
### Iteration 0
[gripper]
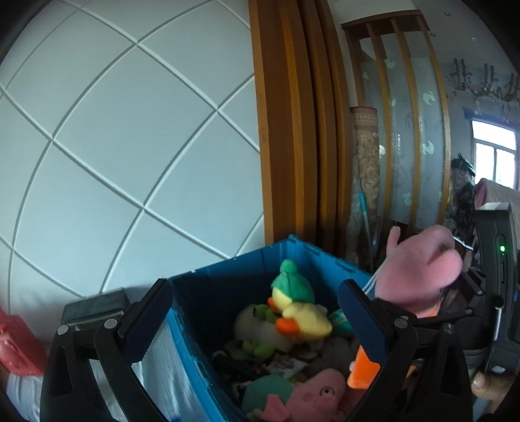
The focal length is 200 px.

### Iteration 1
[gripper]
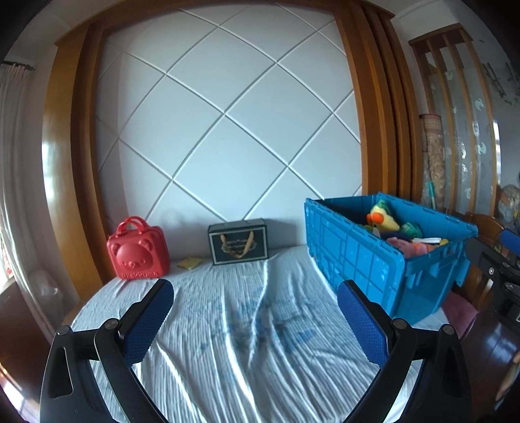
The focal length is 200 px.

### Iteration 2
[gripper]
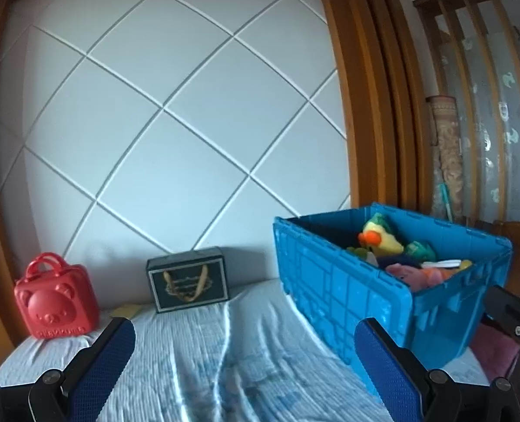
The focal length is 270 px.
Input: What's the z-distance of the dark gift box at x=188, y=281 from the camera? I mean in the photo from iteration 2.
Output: 35.0 inches
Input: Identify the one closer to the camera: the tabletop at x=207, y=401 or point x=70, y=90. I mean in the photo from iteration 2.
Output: the tabletop at x=207, y=401
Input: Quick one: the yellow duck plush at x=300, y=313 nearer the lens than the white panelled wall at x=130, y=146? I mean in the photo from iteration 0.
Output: yes
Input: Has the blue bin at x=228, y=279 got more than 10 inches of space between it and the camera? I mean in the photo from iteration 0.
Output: yes
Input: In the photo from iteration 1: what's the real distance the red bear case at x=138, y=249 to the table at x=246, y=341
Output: 24.0 inches
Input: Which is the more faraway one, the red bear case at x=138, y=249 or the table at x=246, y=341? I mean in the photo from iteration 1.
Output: the red bear case
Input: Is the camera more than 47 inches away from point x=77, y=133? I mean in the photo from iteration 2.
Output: no
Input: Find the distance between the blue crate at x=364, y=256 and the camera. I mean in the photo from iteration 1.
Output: 15.9 inches
